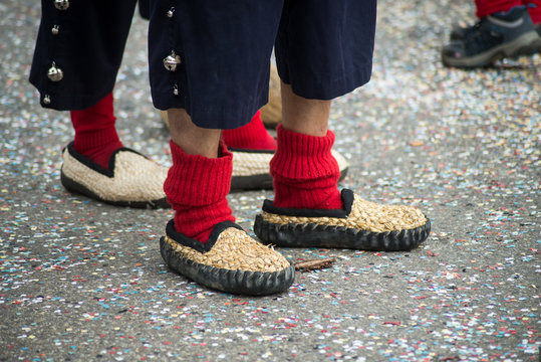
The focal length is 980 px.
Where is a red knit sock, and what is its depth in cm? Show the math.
Pixel: (199, 191)
Edges: (199, 156), (199, 240)
Size in the image = 240 - 156 = 84 px
Real size ≈ 12.5 cm
Depth = focal length × real size / size in the image = 980 × 12.5 / 84 = 145.8 cm
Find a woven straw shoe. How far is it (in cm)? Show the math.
Pixel: (344, 225)
Edges: (254, 225), (429, 227)
Size in the image = √((429 - 254)² + (227 - 225)²) = 175 px
Real size ≈ 28.1 cm
Depth = focal length × real size / size in the image = 980 × 28.1 / 175 = 157.4 cm
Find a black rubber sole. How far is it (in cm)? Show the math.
Pixel: (338, 236)
Edges: (254, 230), (425, 238)
Size in the image = √((425 - 254)² + (238 - 230)²) = 171 px
Real size ≈ 27.5 cm
Depth = focal length × real size / size in the image = 980 × 27.5 / 171 = 157.6 cm
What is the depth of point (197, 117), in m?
1.34
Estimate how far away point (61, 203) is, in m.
1.79
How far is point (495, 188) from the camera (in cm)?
181.4
